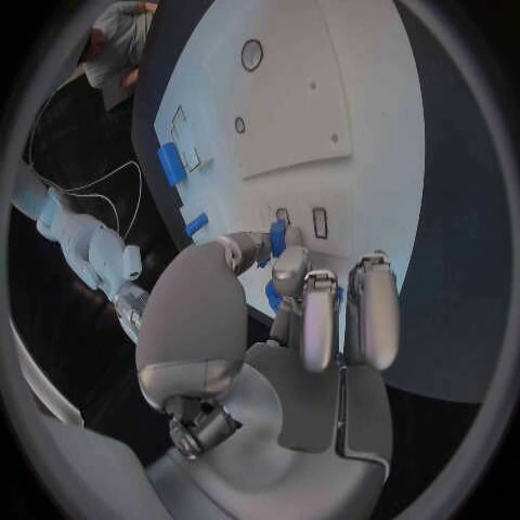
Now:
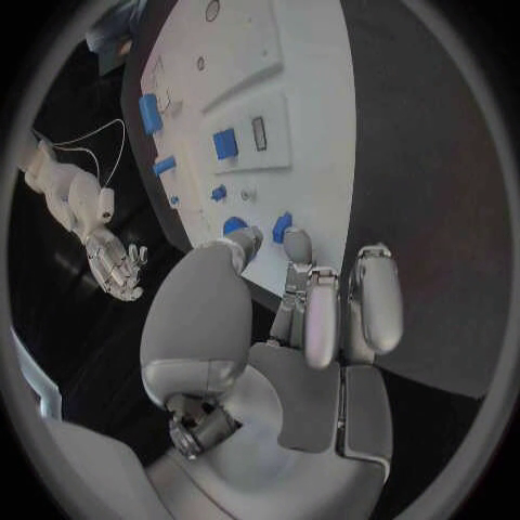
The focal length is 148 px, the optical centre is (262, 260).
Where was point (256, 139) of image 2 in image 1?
[315, 226]
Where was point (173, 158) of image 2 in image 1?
[206, 218]
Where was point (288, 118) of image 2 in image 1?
[352, 211]
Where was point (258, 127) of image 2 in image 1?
[319, 216]
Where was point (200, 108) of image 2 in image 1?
[242, 177]
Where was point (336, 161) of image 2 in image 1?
[393, 255]
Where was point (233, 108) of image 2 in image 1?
[287, 189]
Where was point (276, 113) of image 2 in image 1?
[342, 207]
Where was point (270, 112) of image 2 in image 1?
[334, 204]
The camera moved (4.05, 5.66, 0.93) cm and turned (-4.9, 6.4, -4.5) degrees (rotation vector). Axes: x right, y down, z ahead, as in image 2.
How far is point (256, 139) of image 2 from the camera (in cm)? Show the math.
Match in image 1: (315, 226)
Lens distortion: too large to triangulate
Depth by eye ≈ 11.6 cm
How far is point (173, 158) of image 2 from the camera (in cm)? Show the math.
Match in image 1: (206, 218)
Lens distortion: too large to triangulate
Depth by eye ≈ 20.6 cm
